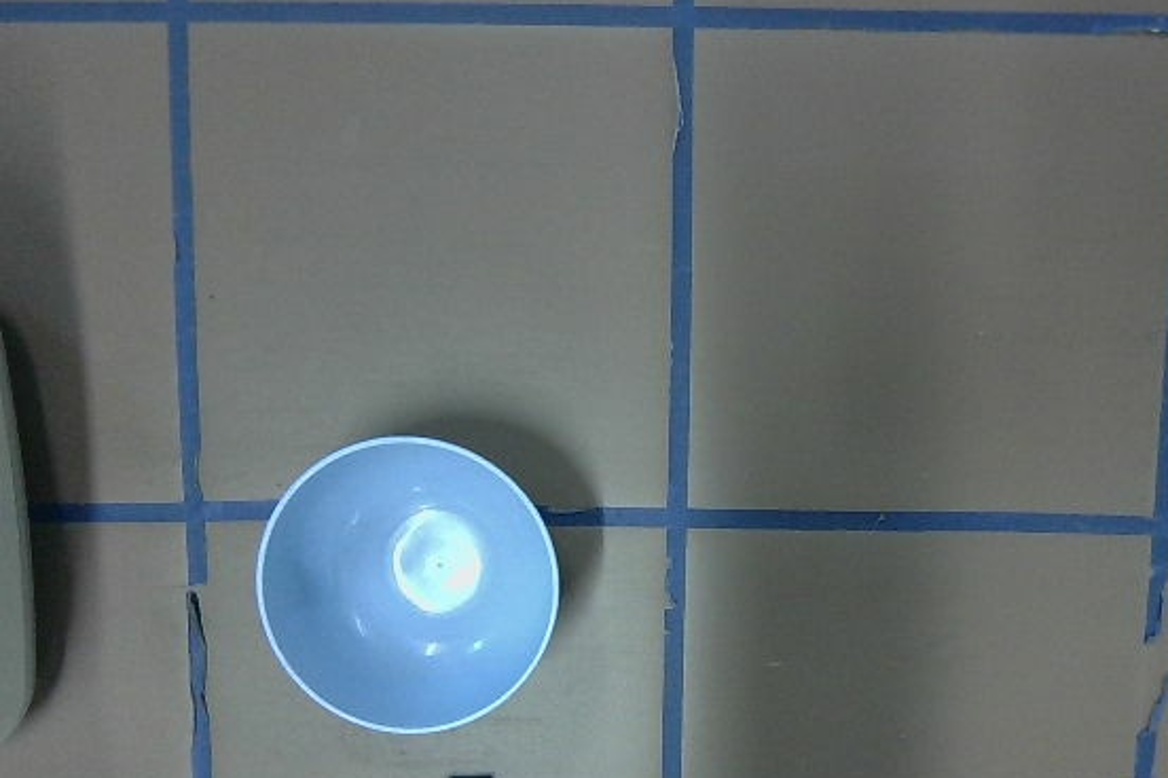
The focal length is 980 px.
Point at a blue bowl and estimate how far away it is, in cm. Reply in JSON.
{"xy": [407, 584], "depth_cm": 49.1}
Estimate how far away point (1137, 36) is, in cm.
46.1
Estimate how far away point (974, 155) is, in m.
0.468
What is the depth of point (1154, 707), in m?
0.497
